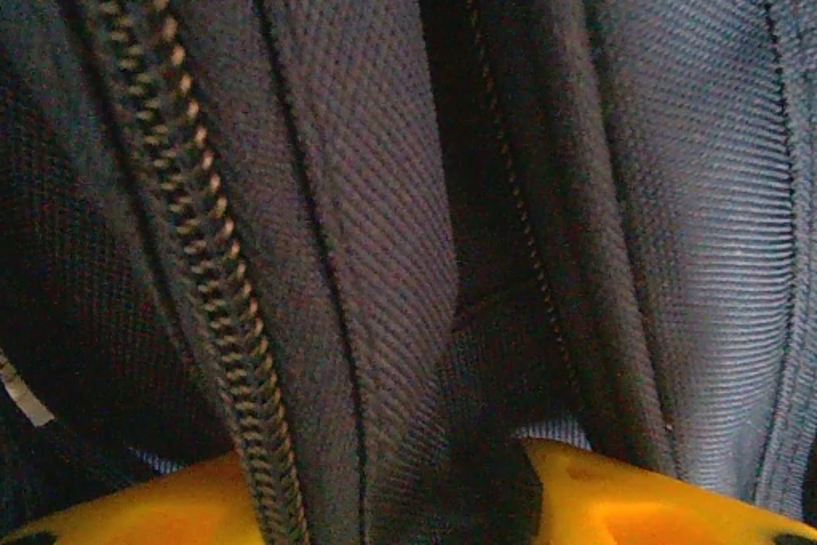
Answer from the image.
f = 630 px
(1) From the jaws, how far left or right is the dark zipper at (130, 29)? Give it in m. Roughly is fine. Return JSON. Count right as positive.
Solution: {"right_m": -0.02}
